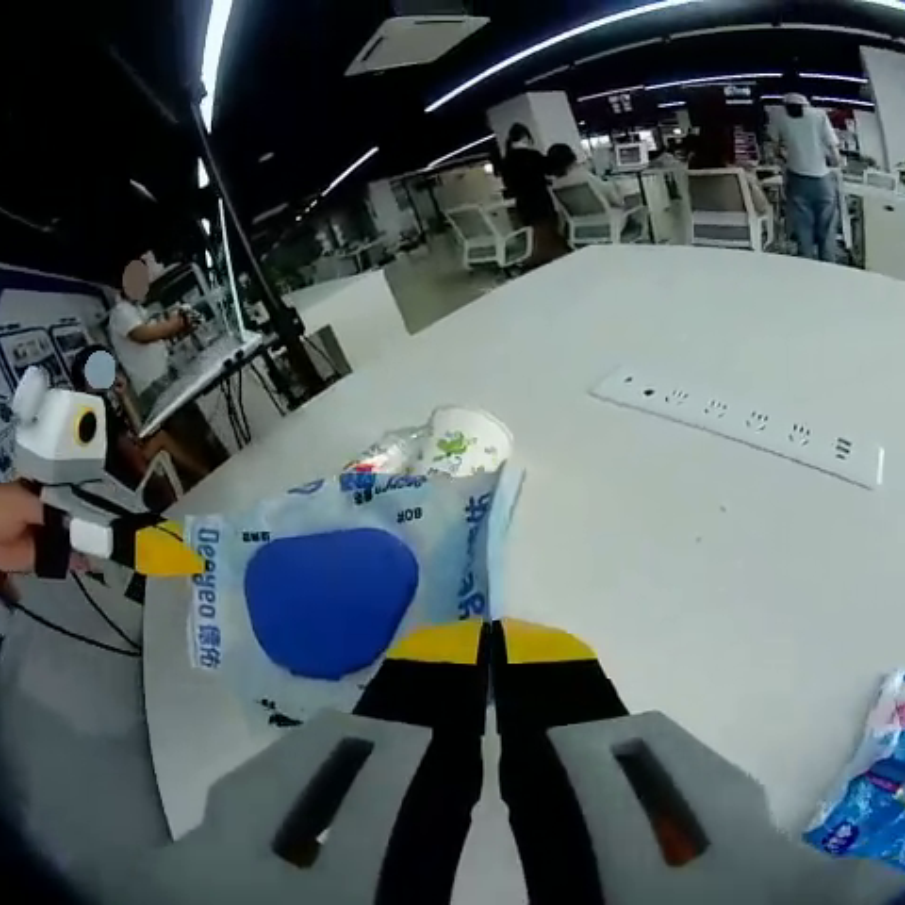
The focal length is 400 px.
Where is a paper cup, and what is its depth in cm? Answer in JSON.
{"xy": [468, 442], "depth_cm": 29.6}
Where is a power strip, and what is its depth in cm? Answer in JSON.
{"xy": [756, 425], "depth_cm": 27.6}
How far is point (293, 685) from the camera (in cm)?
16.2
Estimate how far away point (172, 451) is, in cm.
145.7
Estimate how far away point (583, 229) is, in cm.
247.8
